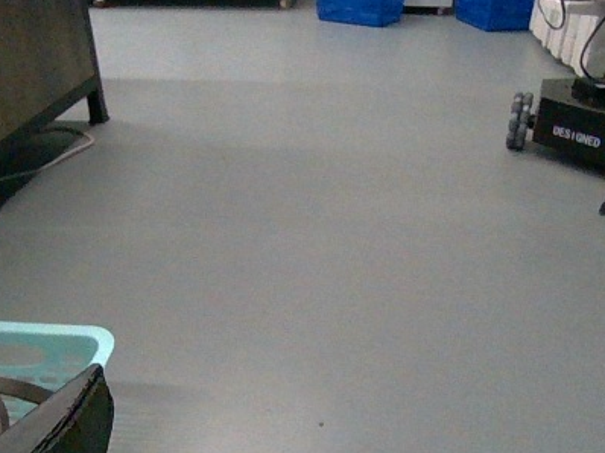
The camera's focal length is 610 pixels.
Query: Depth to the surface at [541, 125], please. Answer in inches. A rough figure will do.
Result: 59in.
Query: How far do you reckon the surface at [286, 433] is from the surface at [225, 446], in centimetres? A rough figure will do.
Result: 8cm.
